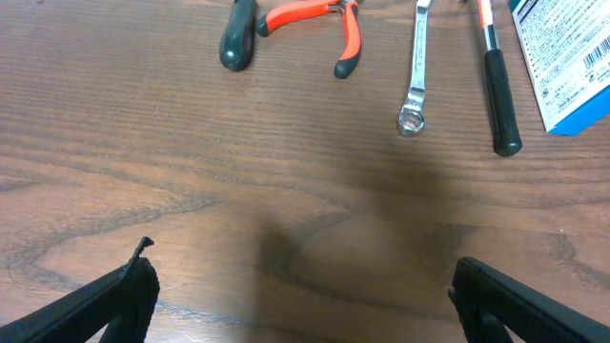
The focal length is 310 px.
[INFO] horizontal and vertical fingertip correction for the wrench at (415,66): 3.4 in to the right; 1.8 in up.
[INFO] claw alignment to the blue-white box at (563,57): 7.0 in to the right; 2.1 in up.
[INFO] distance from fingertips to the hammer at (497,86): 8.4 in.
[INFO] fingers to the black-handled screwdriver at (236,38) forward along the tool axis: 6.9 in.
[INFO] range to the blue-white box at (563,57): 8.3 in.
[INFO] side shift to align with the black-handled screwdriver at (236,38): 1.9 in to the left.
[INFO] axial distance tip to the wrench at (415,66): 7.2 in.
[INFO] the black-handled screwdriver at (236,38) vertical displacement from end effector boresight, wrist camera: 2.6 in up.
